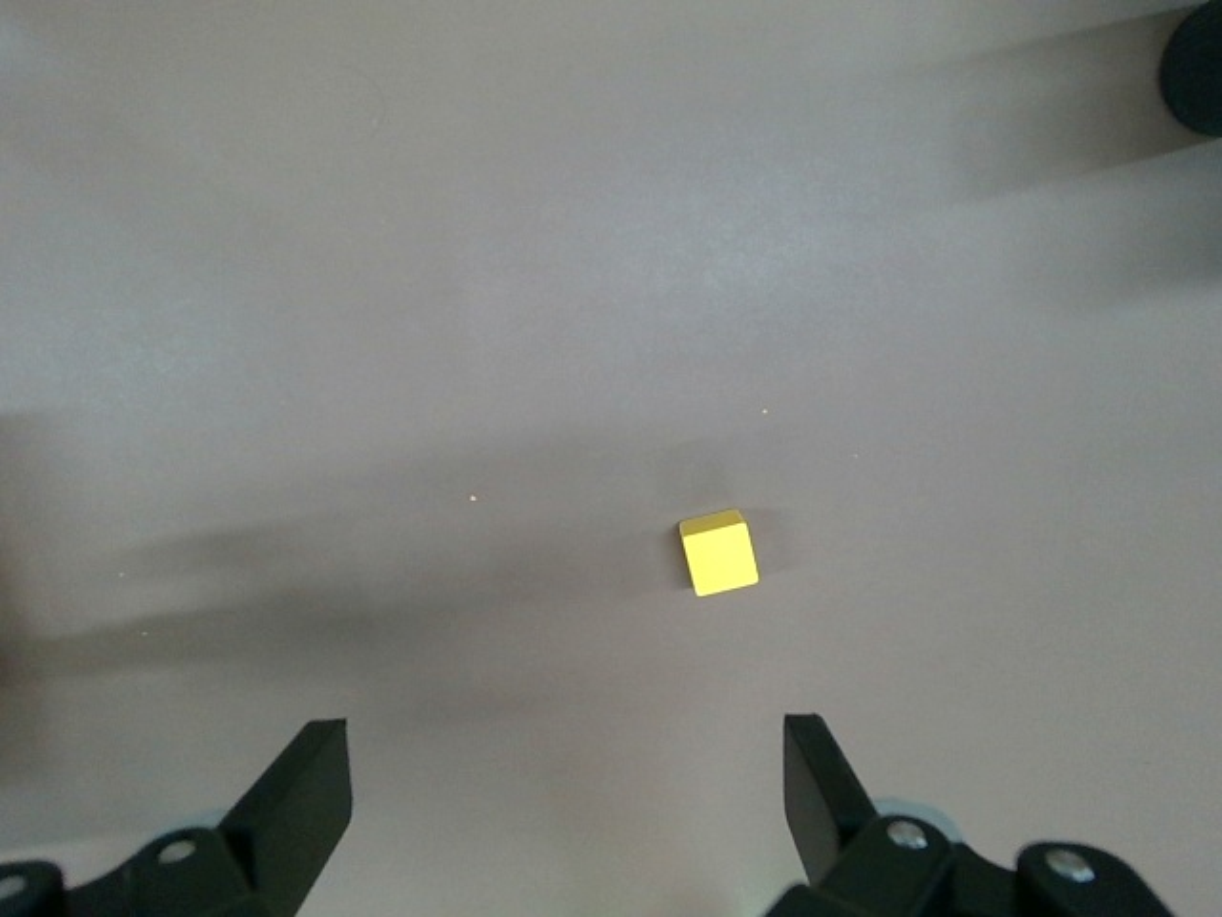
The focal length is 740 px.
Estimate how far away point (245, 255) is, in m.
0.576
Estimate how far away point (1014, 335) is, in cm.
56.8
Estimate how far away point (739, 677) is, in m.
0.624
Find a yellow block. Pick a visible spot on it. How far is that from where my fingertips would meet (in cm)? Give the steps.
Where the fingertips would meet: pixel (566, 730), depth ≈ 16.4 cm
Yellow block: pixel (718, 553), depth ≈ 55.7 cm
Ahead = object depth - fingertip depth = 55.7 - 16.4 = 39.3 cm
Right of the fingertips ≈ 8.9 cm
Down from the fingertips ≈ 0.9 cm
Total distance = √(ahead² + right² + down²) = √(39.3² + 8.9² + 0.9²) = 40.3 cm
